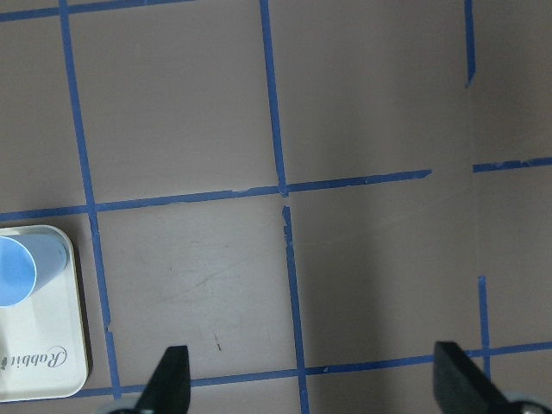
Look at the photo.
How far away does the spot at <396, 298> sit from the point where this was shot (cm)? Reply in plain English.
The distance between the camera and the spot at <396, 298> comes out to 51.3cm.
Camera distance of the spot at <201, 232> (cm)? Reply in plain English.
The distance between the camera and the spot at <201, 232> comes out to 50.2cm.
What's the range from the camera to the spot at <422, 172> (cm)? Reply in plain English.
The spot at <422, 172> appears at a camera distance of 49.7cm.
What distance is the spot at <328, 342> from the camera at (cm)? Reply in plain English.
The spot at <328, 342> appears at a camera distance of 51.7cm.
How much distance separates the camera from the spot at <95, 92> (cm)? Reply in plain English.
In camera coordinates, the spot at <95, 92> has a depth of 48.5cm.
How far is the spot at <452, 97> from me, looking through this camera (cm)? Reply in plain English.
The range from the camera to the spot at <452, 97> is 48.9cm.
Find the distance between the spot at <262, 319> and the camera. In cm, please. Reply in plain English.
The camera is separated from the spot at <262, 319> by 51.4cm.
